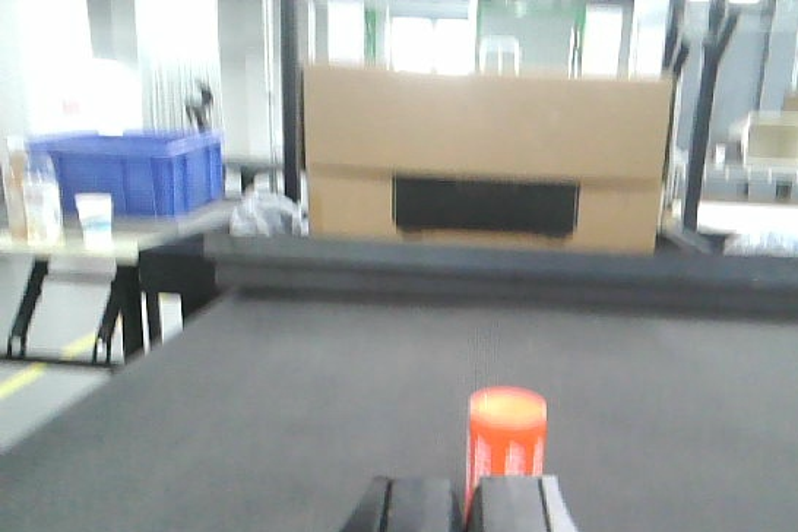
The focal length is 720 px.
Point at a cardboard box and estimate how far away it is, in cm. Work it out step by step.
Pixel: (385, 130)
Edges: (482, 245), (489, 77)
Size in the image = √((489 − 482)² + (245 − 77)²) = 168 px
Actual size ≈ 20.9 cm
Depth = focal length × actual size / size in the image = 720 × 20.9 / 168 = 89.6 cm
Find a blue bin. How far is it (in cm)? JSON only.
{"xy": [157, 174], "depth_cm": 149.9}
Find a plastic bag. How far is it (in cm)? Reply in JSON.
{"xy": [265, 212], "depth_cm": 143.9}
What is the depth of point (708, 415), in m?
0.623
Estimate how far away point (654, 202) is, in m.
1.002
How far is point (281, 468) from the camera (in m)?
0.506
